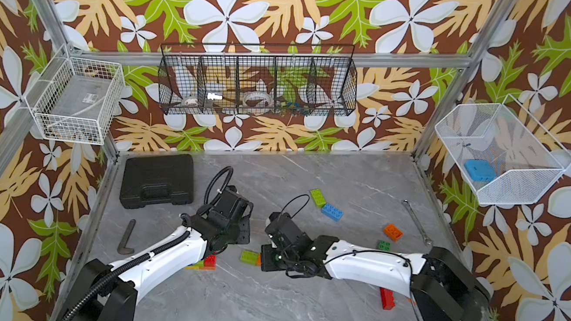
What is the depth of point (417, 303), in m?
0.473
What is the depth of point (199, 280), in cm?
91.5
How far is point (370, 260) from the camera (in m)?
0.553
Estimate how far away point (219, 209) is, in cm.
68.3
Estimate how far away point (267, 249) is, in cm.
79.1
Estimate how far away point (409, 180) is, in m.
1.157
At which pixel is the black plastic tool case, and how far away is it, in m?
(142, 183), 1.059 m
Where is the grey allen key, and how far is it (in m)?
(122, 248), 0.972 m
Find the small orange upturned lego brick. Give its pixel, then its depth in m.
(391, 230), 1.000 m
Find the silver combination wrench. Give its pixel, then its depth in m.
(405, 201), 1.086 m
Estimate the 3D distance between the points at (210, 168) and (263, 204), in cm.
25.4
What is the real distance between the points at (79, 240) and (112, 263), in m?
0.663
